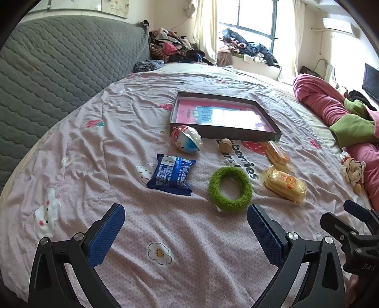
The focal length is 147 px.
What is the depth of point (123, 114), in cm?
41.6
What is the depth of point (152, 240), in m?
0.165
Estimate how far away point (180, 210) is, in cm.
19.9
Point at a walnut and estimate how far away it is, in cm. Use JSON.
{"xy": [224, 144], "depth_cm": 30.0}
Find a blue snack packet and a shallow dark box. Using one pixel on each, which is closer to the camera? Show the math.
Blue snack packet: at (172, 174), depth ≈ 22.7 cm
Shallow dark box: at (276, 136), depth ≈ 33.8 cm
Comparison: 22.7 < 33.8
Closer: blue snack packet
